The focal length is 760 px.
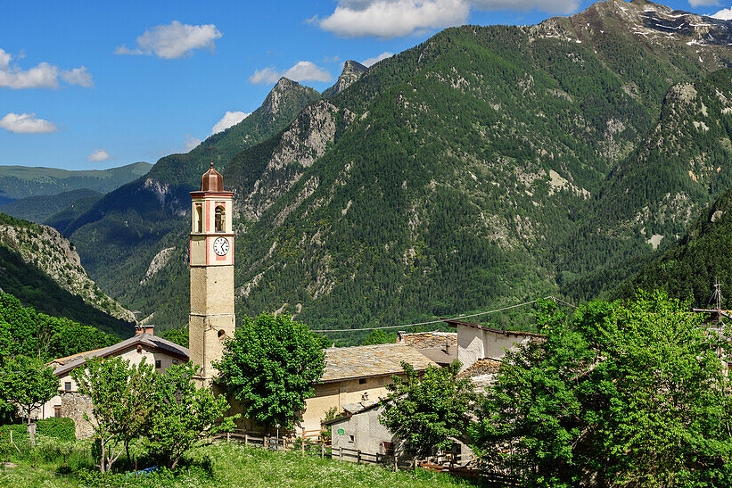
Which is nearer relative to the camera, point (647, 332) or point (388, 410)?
point (647, 332)

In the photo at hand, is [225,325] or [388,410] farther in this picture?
[225,325]

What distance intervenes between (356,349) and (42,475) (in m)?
31.0

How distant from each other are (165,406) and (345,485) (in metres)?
9.62

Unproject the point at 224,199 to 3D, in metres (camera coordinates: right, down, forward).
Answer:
(-10.41, -3.29, 56.60)

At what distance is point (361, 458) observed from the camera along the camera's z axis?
44.9m

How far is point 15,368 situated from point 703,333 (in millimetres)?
46762

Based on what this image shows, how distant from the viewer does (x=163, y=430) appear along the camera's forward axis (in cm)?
3728

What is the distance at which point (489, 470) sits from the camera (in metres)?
39.2

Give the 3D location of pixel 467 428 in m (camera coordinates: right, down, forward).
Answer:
(5.46, 9.89, 41.22)

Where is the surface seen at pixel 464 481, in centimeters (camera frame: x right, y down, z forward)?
(504, 1204, 3916)

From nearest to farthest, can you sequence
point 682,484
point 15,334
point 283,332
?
point 682,484 → point 283,332 → point 15,334

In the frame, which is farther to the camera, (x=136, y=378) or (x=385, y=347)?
(x=385, y=347)

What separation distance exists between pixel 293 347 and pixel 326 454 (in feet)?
27.2

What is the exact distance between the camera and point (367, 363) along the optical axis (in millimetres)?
60917

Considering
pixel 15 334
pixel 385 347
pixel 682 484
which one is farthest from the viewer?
pixel 15 334

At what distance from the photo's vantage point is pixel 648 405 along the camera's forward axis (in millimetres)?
32720

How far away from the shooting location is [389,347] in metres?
68.2

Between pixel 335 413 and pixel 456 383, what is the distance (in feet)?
49.4

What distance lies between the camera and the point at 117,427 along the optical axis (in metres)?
37.1

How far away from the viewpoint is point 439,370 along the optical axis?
44419 mm

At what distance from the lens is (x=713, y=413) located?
104 feet

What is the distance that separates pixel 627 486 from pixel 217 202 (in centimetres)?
3426
